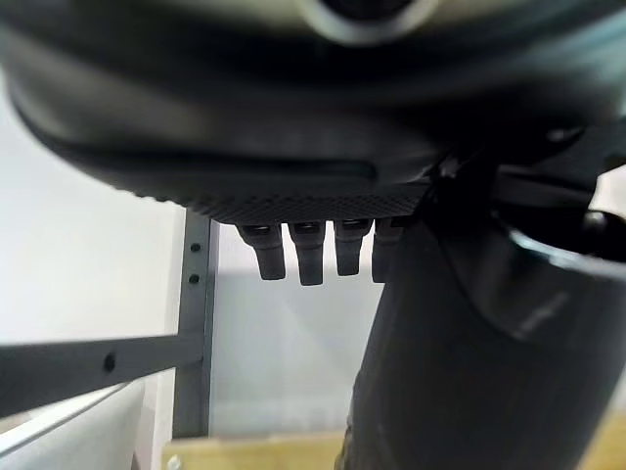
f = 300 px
[request] Could you estimate how far point (431, 44) is from the camera?
a) 0.020 m
b) 0.176 m
c) 0.042 m
d) 0.086 m
[reply] c) 0.042 m
[request] Is point (417, 23) at less than 0.08 m from the camera?
a) No
b) Yes
[reply] b) Yes
[request] please estimate depth for point (460, 368)
a) 0.061 m
b) 0.041 m
[reply] a) 0.061 m
[request] Out of point (409, 318) and point (581, 34), which is closer in?
a) point (581, 34)
b) point (409, 318)
[reply] a) point (581, 34)
[request] how far apart point (417, 23) and point (77, 71)
a) 0.103 m
b) 0.050 m
c) 0.215 m
[reply] b) 0.050 m
[request] I want to know how far point (473, 445) is from the camera.
a) 0.060 m
b) 0.122 m
c) 0.086 m
d) 0.173 m
[reply] a) 0.060 m
[request] Let me check the distance from point (473, 445) to point (460, 368).
a) 0.044 m
b) 0.074 m
c) 0.026 m
d) 0.016 m
[reply] d) 0.016 m
